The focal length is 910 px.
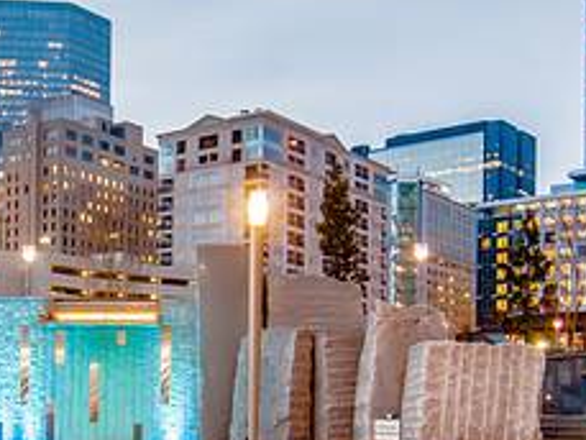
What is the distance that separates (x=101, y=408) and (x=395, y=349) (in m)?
8.54

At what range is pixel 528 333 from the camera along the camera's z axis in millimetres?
58707

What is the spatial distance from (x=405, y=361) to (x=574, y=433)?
9.82 m

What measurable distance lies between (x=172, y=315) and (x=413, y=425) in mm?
7849

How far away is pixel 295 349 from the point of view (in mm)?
22532

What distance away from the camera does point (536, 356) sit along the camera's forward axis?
20066 mm

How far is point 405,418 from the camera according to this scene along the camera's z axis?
20155 millimetres

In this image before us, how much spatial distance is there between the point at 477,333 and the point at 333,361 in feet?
117

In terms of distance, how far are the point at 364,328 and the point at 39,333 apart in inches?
348

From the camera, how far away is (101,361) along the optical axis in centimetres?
2483

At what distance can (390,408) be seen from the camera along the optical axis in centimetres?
2096

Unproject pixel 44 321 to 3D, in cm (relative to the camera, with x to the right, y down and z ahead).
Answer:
(-694, 282, 2454)

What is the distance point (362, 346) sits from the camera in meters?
22.6

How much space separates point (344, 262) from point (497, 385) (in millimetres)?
37571

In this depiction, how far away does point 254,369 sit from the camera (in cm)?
1572

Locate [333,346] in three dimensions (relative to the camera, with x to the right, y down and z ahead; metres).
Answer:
(0.92, 3.14, 22.43)

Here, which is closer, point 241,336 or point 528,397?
point 528,397

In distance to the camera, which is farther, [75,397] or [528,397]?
[75,397]

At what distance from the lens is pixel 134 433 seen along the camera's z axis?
24.6m

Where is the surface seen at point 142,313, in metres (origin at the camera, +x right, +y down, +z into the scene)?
(-4.18, 2.59, 24.64)
